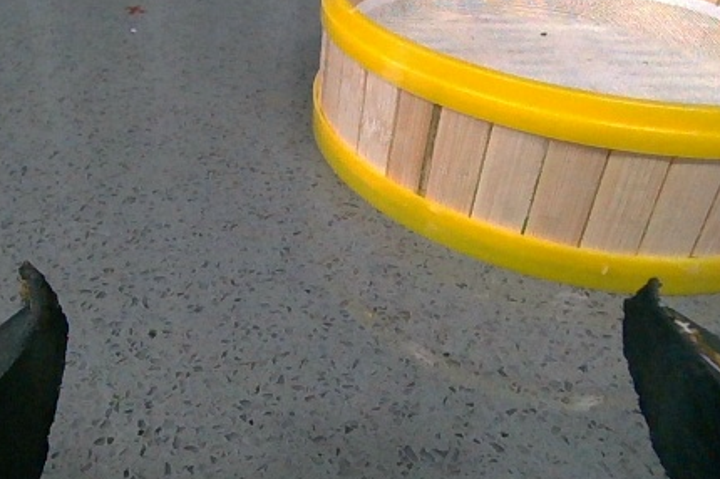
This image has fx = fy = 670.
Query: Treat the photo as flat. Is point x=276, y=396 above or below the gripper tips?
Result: In the photo, point x=276, y=396 is below the gripper tips.
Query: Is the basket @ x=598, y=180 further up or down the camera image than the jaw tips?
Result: The basket @ x=598, y=180 is further up in the camera image.
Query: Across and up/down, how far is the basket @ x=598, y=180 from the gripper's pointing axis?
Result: Move the gripper 89 millimetres to the right and 33 millimetres down.
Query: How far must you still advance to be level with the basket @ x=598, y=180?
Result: 98 millimetres.
